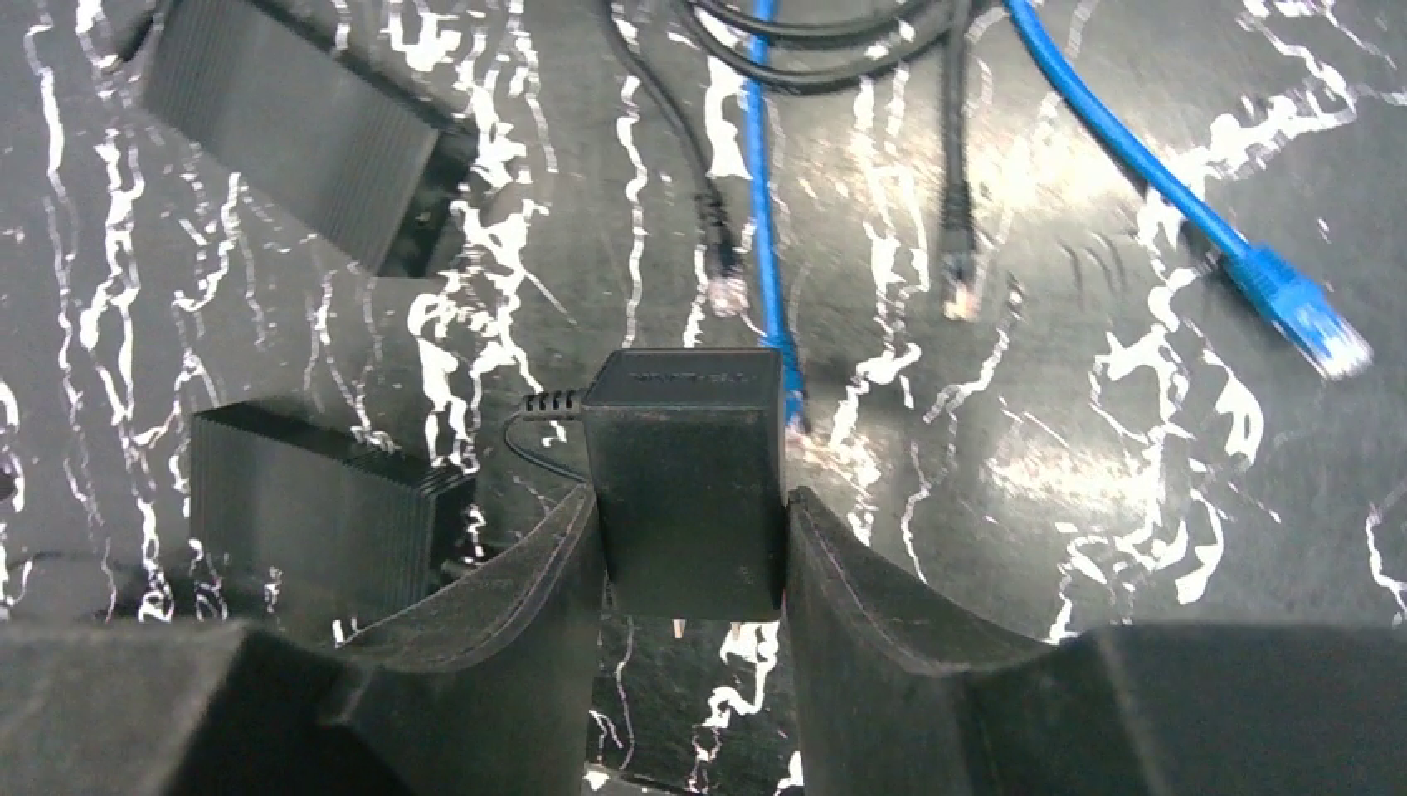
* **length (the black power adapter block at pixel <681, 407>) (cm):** 5.1
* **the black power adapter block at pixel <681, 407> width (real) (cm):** 3.4
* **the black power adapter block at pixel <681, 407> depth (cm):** 12.1
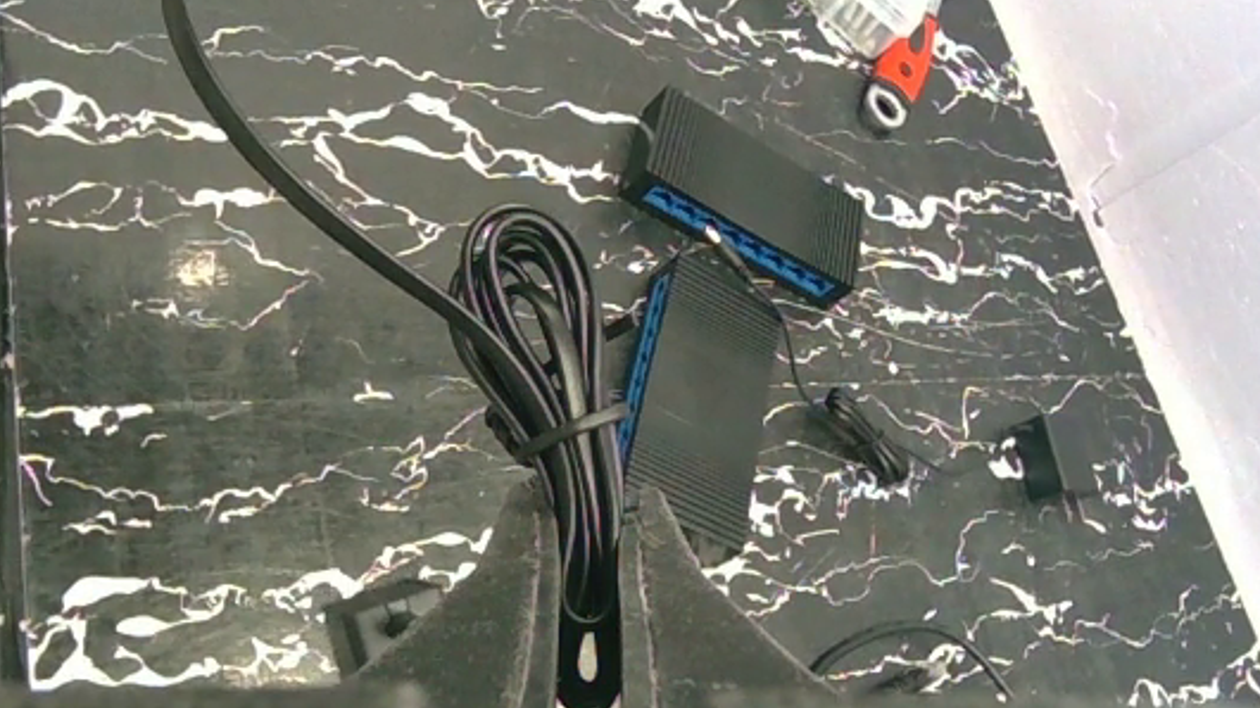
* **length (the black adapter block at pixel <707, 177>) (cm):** 14.5
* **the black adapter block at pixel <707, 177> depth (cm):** 55.0
